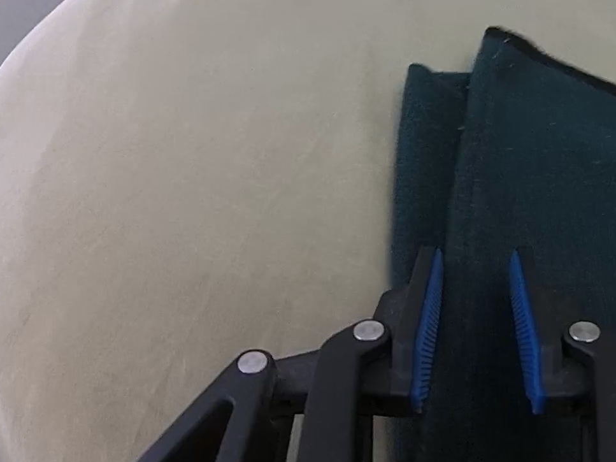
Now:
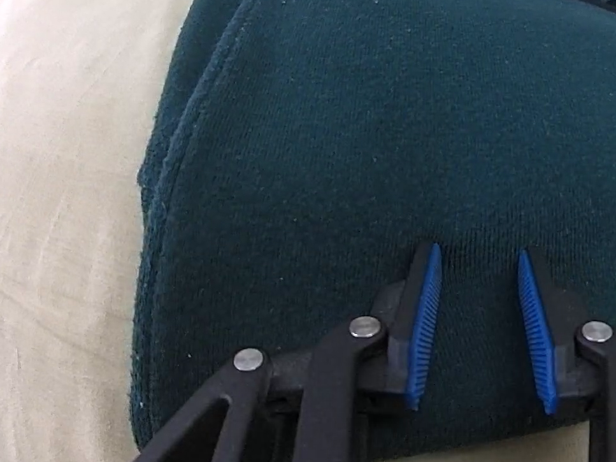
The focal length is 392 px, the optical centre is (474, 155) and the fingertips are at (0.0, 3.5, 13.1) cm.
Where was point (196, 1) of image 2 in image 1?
[407, 106]
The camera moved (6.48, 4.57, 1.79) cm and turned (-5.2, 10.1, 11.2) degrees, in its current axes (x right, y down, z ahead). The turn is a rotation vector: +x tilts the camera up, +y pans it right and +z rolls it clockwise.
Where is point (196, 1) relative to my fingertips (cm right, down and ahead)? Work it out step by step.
Same point in image 1: (407, 106)
Lens distortion: too large to triangulate
Depth ~ 13.9 cm
Right of the camera ~ -13.1 cm
Down from the camera ~ -7.2 cm
Offset = (right, down, depth) - fingertips = (-13.1, -7.2, 13.9) - (0.0, 3.5, 13.1) = (-13.1, -10.7, 0.8) cm
If I closed now, would that point be between the fingertips? no
